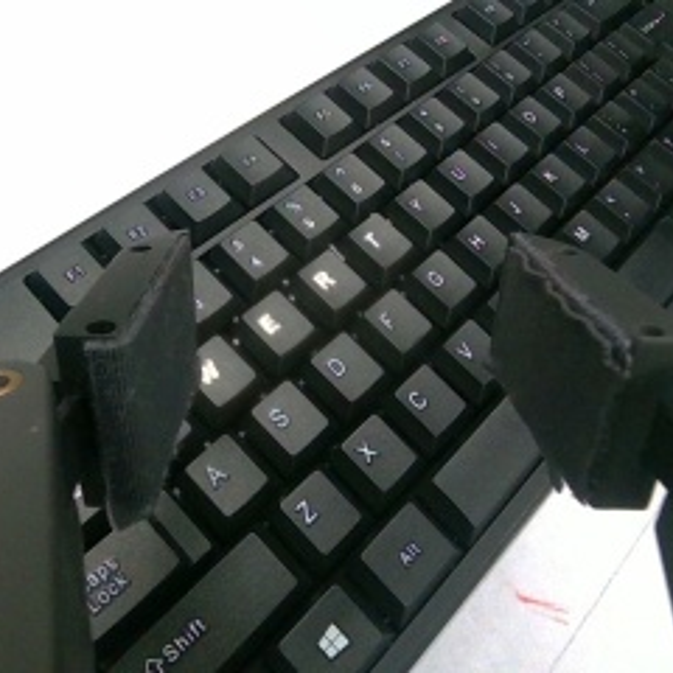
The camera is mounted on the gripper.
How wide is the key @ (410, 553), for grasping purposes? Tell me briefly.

Measured across, the key @ (410, 553) comes to 2.0 centimetres.

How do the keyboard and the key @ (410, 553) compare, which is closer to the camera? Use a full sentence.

Comparing the keyboard and the key @ (410, 553), the smaller distance from the camera belongs to the key.

